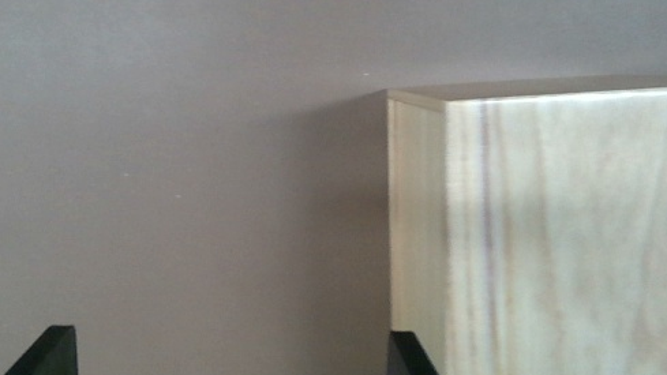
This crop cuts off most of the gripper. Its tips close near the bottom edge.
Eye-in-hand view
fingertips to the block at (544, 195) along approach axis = 24 centimeters
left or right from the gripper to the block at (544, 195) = Right
